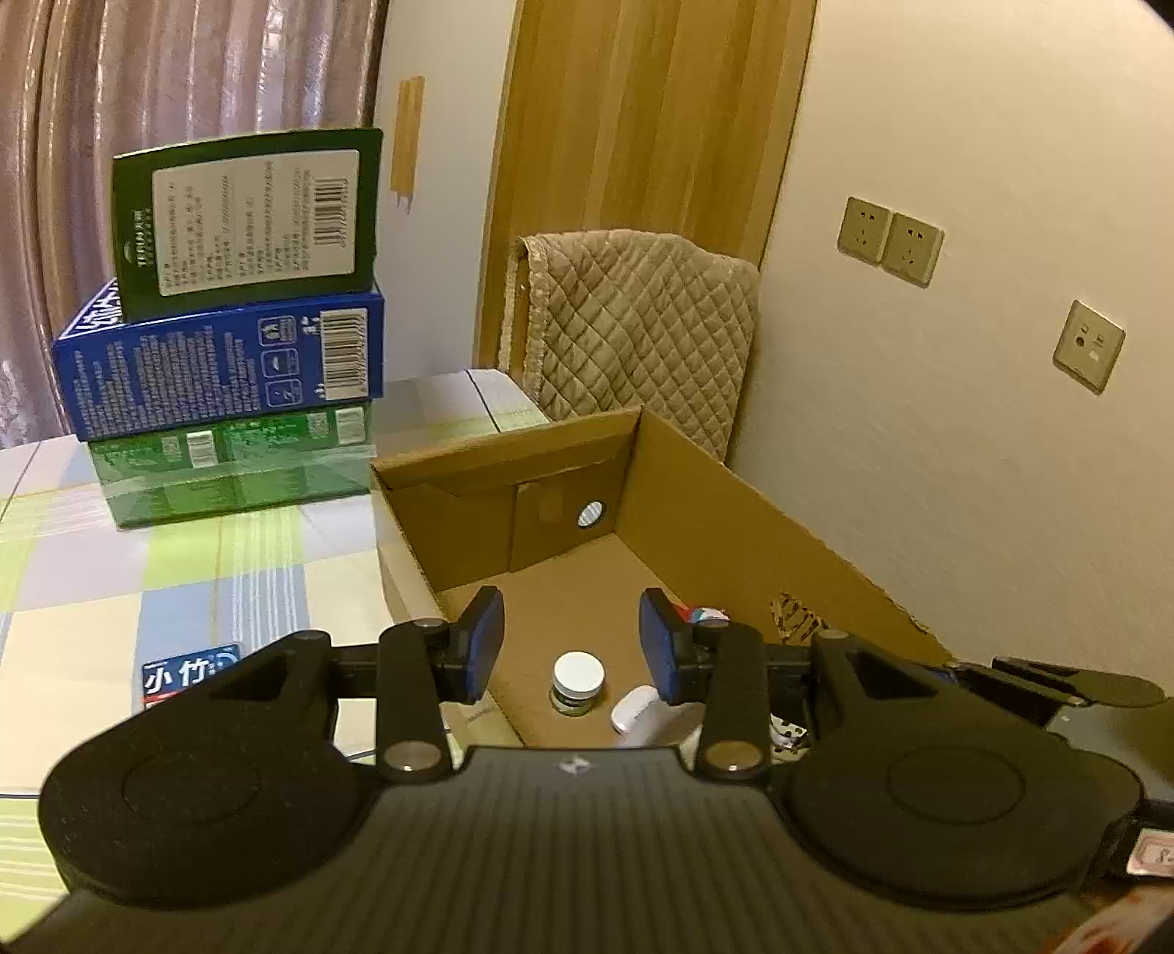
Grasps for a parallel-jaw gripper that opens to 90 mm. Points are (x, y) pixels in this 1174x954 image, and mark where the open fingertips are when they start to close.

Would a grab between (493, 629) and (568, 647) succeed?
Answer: No

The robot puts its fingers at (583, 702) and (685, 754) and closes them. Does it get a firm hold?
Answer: No

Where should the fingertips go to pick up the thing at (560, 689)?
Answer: [[533, 682], [613, 704]]

